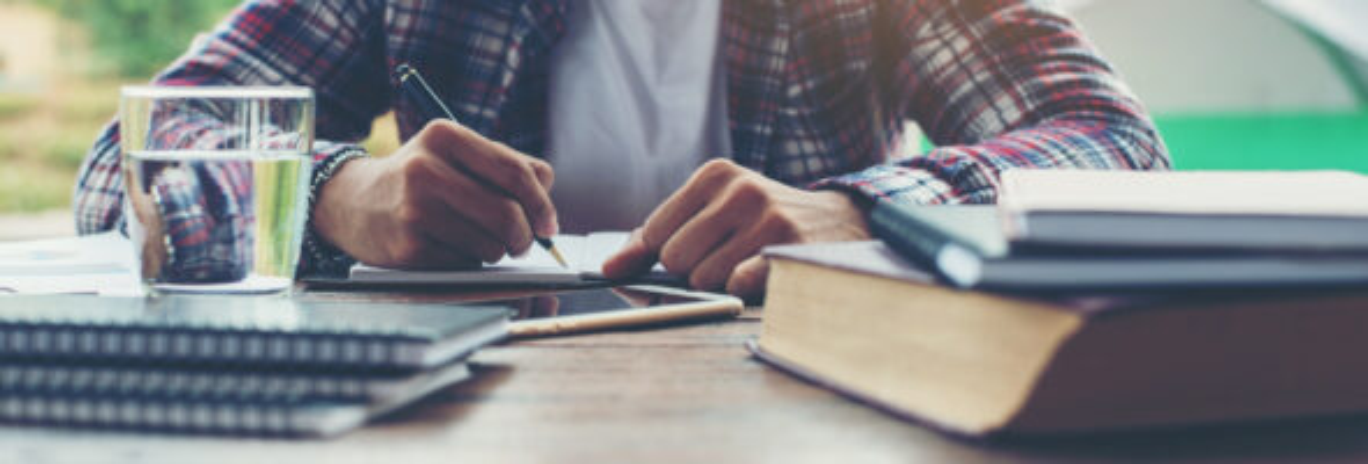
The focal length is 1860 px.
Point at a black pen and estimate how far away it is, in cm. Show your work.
Position in the image: (441, 112)
Opposite edges: (397, 66), (566, 267)
Size in pixels = sqrt((566 - 397)**2 + (267 - 66)**2) = 263 px
True size ~ 14.8 cm
Distance = focal length * true size / size in pixels = 1860 * 14.8 / 263 = 104.7 cm
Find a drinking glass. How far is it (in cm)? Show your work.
Position in the image: (216, 184)
Opposite edges: (212, 87), (219, 291)
Size in pixels = sqrt((219 - 212)**2 + (291 - 87)**2) = 204 px
True size ~ 8.9 cm
Distance = focal length * true size / size in pixels = 1860 * 8.9 / 204 = 81.1 cm
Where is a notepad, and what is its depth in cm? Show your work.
Position in the image: (520, 267)
Opposite edges: (351, 279), (661, 267)
Size in pixels = sqrt((661 - 351)**2 + (279 - 267)**2) = 310 px
True size ~ 16.2 cm
Distance = focal length * true size / size in pixels = 1860 * 16.2 / 310 = 97.2 cm
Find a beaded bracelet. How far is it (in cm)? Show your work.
Position in the image: (311, 237)
Opposite edges: (318, 272), (335, 154)
Size in pixels = sqrt((335 - 318)**2 + (272 - 154)**2) = 119 px
True size ~ 6.6 cm
Distance = focal length * true size / size in pixels = 1860 * 6.6 / 119 = 103.2 cm
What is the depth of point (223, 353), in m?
0.632
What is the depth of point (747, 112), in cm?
127.0
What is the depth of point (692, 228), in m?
0.915
